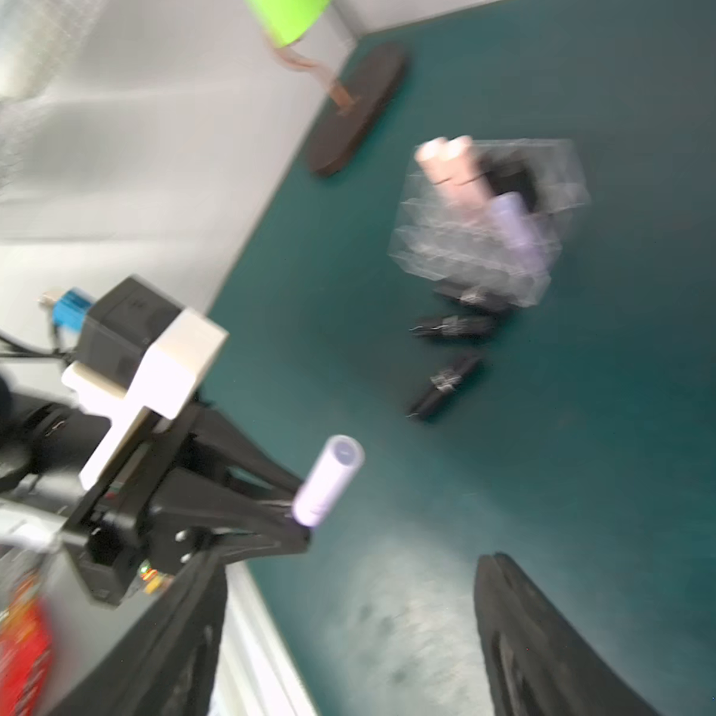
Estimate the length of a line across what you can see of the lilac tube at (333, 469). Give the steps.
True size ≈ 5.1 cm
Edge pixels: (302, 525), (352, 438)
Size in pixels = √((352 − 302)² + (525 − 438)²) = 100 px
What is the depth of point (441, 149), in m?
0.33
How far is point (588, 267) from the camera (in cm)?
33.4
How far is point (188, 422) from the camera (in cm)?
21.1
